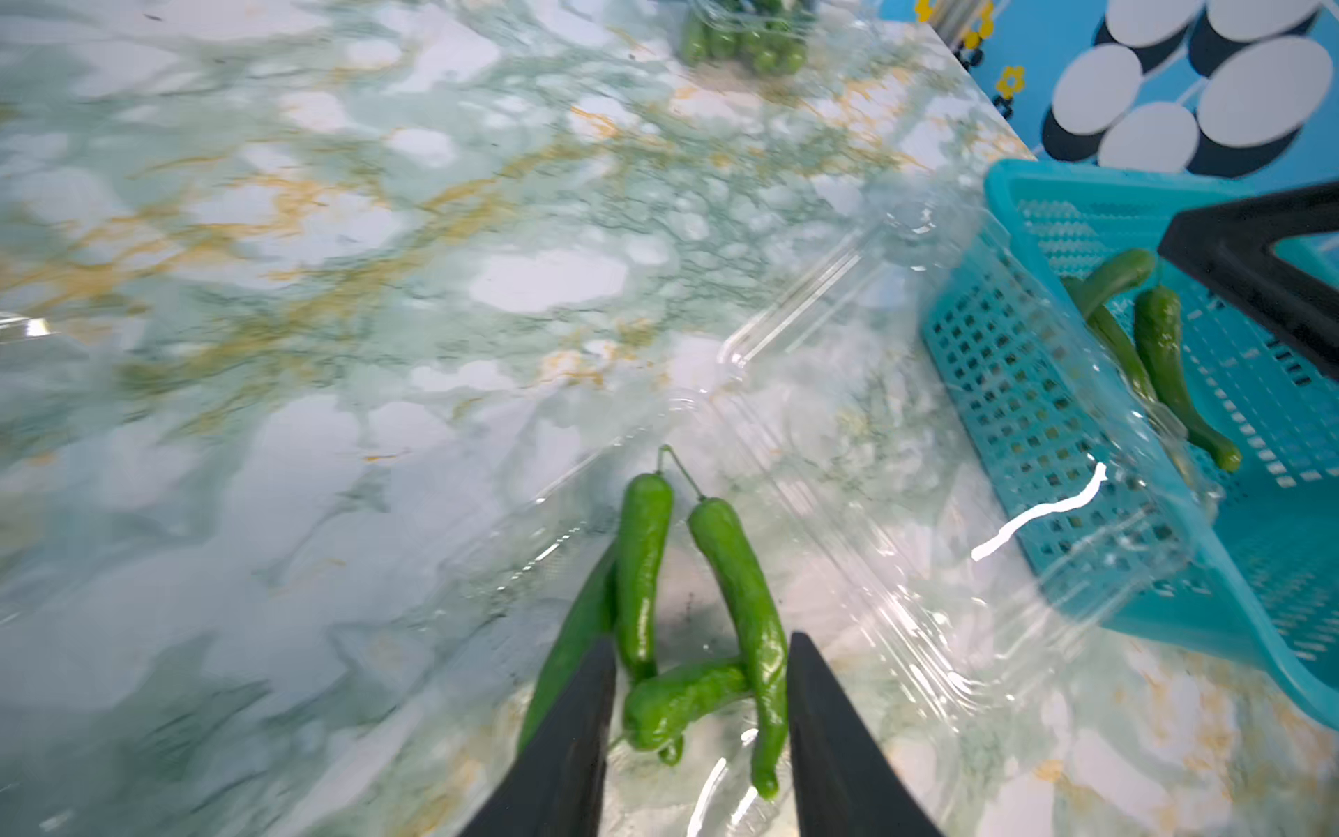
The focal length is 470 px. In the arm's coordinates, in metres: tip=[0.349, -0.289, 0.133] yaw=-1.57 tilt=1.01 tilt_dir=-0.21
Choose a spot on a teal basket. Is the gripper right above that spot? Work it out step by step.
Teal basket: pixel (1229, 588)
Where the gripper would land: (599, 664)
Error right in the image: about 0.220 m
Error up in the image: about 0.022 m
Image right, in the arm's axes = (cos(yaw), sin(yaw)) = (cos(-1.57), sin(-1.57)) = (0.001, -1.000)
Image up, in the arm's axes = (-sin(yaw), cos(yaw)) = (1.000, 0.001)
Move = error right * image right + error up * image up = 0.220 * (0.001, -1.000) + 0.022 * (1.000, 0.001) = (0.022, -0.220) m
New position = tip + move = (0.349, -0.289) + (0.022, -0.220) = (0.371, -0.509) m
Distance to move = sqrt(0.022^2 + (-0.220)^2) = 0.221 m
Lined up (within 0.02 m)? 0.221 >= 0.02, so no
